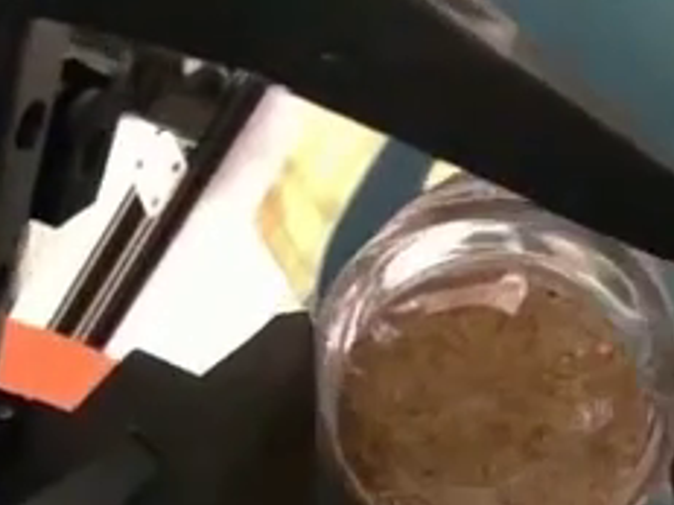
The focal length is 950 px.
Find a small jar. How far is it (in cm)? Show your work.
Location: (503, 375)
Endpoints: (318, 302), (669, 463)
Span in pixels = √((669 - 318)² + (463 - 302)²) = 386 px
Actual span ≈ 3.7 cm
Distance = focal length × actual span / span in pixels = 950 × 3.7 / 386 = 9.1 cm
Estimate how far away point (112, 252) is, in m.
0.698
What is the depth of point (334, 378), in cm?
9.1
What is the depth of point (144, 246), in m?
0.676
